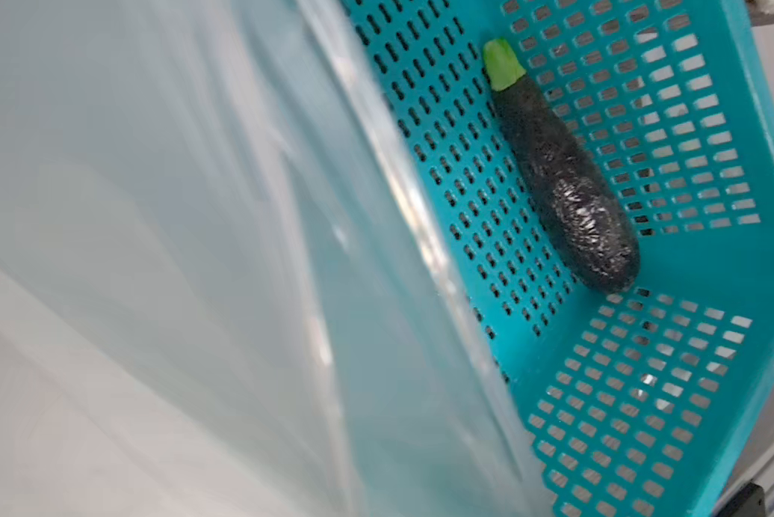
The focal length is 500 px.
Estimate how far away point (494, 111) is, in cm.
28.3
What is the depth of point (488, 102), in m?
0.282
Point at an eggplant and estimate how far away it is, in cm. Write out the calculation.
Location: (576, 201)
Opposite edges: (485, 46), (625, 289)
Size in pixels = sqrt((625 - 485)**2 + (289 - 46)**2) = 280 px
True size ~ 15.5 cm
Depth = focal length * true size / size in pixels = 500 * 15.5 / 280 = 27.7 cm
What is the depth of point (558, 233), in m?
0.290
